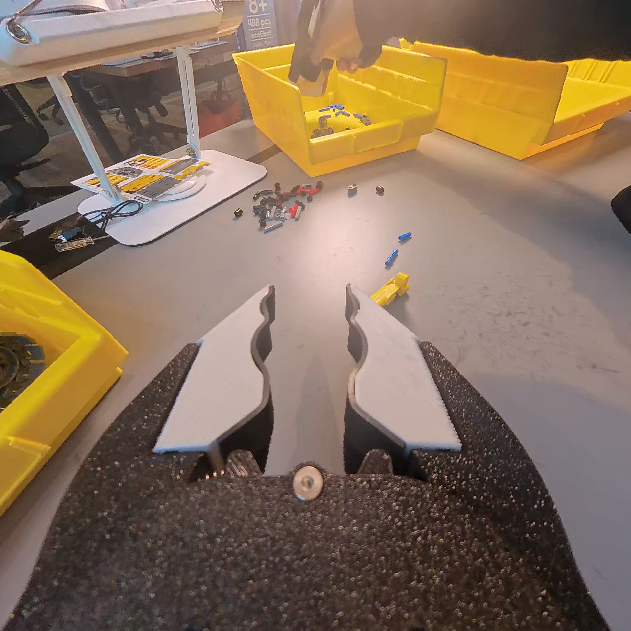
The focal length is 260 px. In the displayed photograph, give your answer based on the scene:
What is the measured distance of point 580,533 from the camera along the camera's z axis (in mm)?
133

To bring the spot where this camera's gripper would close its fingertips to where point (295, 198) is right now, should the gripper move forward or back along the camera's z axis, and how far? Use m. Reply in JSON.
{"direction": "forward", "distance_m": 0.197}

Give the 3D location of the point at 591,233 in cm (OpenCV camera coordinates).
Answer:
(28.4, -8.4, 27.3)

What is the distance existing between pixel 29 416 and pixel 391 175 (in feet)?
1.402

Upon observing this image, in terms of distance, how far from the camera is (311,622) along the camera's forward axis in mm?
37

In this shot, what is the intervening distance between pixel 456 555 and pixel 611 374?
228 mm

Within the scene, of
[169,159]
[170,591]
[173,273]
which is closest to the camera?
[170,591]

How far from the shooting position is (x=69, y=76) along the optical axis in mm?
1300

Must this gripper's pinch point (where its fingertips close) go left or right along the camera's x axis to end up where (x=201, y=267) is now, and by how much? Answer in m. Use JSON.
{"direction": "left", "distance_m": 0.118}

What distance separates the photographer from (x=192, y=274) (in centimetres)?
26.8

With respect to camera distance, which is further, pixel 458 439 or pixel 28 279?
pixel 28 279

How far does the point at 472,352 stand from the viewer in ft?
0.652

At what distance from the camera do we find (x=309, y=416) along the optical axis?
17.6 cm

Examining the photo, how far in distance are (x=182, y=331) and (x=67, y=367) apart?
3.21 inches

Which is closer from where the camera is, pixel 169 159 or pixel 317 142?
pixel 317 142

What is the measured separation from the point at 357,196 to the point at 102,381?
324 millimetres

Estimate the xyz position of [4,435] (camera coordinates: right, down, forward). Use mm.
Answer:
(-150, 58, 128)

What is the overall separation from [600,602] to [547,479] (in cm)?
4.7

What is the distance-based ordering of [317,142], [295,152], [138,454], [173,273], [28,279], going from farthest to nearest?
[295,152]
[317,142]
[173,273]
[28,279]
[138,454]

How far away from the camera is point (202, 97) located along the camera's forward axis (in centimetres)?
222.1

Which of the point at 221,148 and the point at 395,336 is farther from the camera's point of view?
the point at 221,148

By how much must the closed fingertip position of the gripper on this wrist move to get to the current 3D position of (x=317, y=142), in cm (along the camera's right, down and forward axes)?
(0.2, -20.0, 17.6)

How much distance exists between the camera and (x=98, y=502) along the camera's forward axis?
0.172 feet

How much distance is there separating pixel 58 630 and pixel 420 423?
72 millimetres

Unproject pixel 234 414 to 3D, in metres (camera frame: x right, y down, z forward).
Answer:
(-0.021, 0.026, 0.069)

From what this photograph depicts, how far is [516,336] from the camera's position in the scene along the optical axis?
0.672ft

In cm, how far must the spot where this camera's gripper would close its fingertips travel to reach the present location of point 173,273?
19.0
